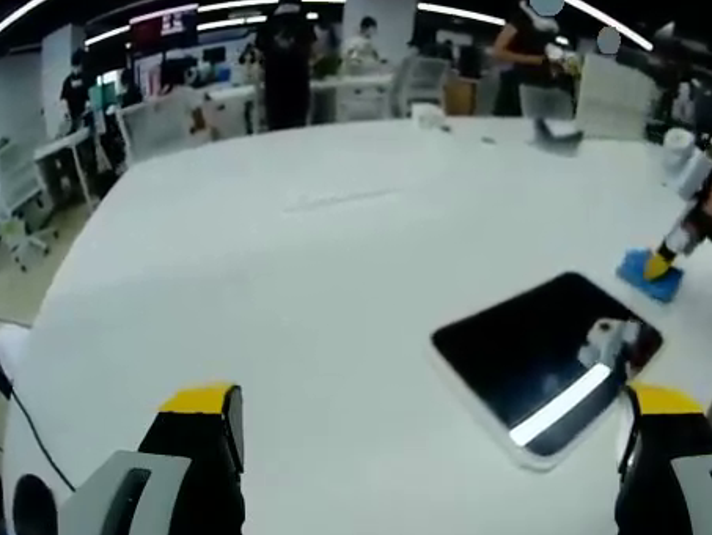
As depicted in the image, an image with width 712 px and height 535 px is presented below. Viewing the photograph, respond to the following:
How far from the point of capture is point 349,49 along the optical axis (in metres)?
3.124

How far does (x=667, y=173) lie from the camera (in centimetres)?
25.5

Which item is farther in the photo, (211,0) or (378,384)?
(211,0)

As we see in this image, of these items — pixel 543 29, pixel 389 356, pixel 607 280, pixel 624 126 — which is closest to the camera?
pixel 389 356

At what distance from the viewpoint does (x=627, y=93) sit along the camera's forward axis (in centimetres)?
96.7

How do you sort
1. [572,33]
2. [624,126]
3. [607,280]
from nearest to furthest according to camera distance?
1. [607,280]
2. [624,126]
3. [572,33]

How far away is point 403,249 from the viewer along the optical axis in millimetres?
435

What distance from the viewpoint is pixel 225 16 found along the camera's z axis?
335.7cm

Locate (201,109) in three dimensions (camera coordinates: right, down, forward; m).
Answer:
(-1.345, -1.248, 2.348)

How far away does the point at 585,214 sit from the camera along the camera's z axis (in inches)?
19.74

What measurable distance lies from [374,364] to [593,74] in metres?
1.351

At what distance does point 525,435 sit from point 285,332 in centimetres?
23.6

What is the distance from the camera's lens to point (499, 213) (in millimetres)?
512

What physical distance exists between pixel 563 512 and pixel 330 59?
3758 mm

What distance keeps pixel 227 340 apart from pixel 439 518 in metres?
0.247

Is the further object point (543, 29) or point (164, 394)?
point (543, 29)

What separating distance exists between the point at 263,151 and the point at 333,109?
2.100 m

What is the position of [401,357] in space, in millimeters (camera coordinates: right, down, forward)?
(39, 81, 291)

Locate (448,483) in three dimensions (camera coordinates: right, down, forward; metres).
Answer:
(0.056, 0.153, 0.191)

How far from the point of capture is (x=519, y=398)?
235 mm

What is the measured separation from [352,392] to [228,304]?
0.181 metres

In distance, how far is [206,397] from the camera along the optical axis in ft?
0.321

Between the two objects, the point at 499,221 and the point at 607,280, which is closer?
the point at 607,280
